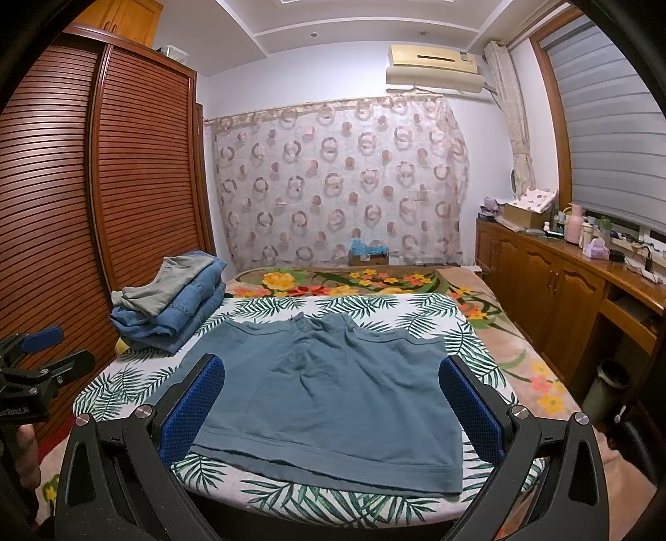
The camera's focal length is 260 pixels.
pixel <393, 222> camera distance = 2.17 m
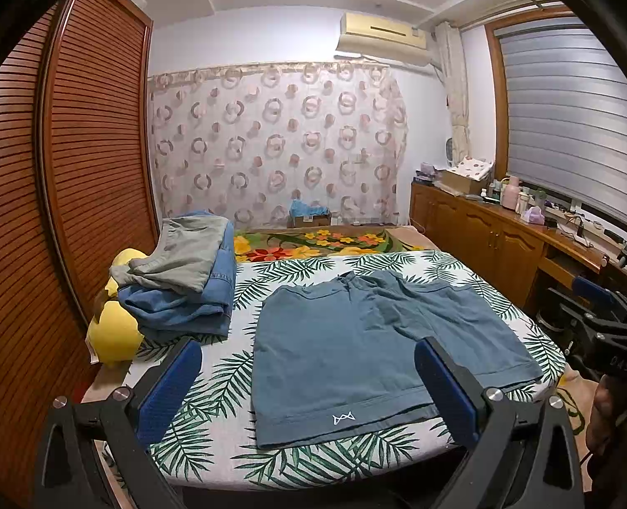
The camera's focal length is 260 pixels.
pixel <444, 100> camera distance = 2.00 m
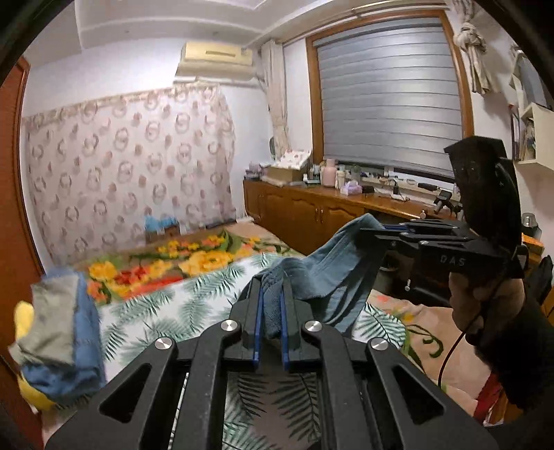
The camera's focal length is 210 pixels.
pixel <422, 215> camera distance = 0.81 m
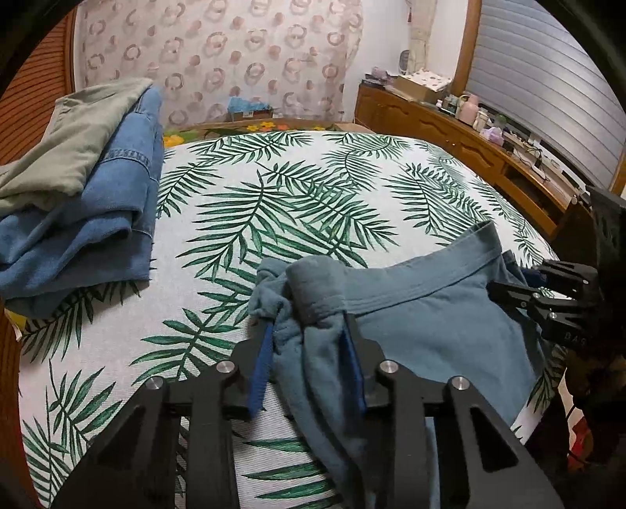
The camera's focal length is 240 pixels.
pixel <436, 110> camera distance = 1.31 m
